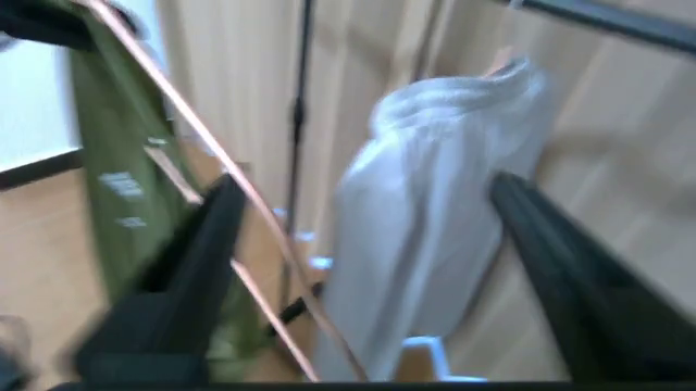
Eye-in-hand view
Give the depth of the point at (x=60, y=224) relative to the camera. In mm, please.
1419 millimetres.
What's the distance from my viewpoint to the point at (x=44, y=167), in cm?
160.4 centimetres.
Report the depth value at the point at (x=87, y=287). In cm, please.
123.7 centimetres.
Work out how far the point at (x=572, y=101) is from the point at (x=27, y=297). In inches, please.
64.6 inches.
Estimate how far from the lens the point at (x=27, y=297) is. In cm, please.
119.0 centimetres.
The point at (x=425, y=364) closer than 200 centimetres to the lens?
Yes.
